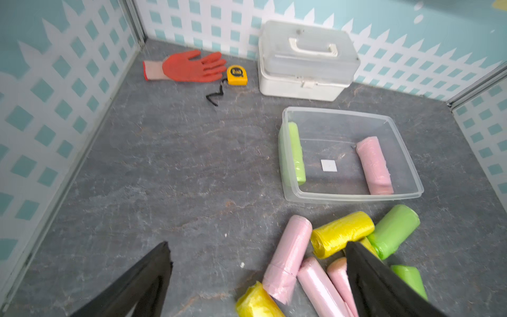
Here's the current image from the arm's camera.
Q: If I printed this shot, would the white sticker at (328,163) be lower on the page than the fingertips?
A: no
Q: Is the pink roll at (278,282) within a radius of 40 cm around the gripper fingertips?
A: yes
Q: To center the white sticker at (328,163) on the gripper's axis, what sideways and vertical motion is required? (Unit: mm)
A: right: 190 mm, down: 143 mm
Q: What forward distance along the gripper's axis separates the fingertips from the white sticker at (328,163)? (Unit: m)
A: approximately 0.342 m
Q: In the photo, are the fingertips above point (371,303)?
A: yes
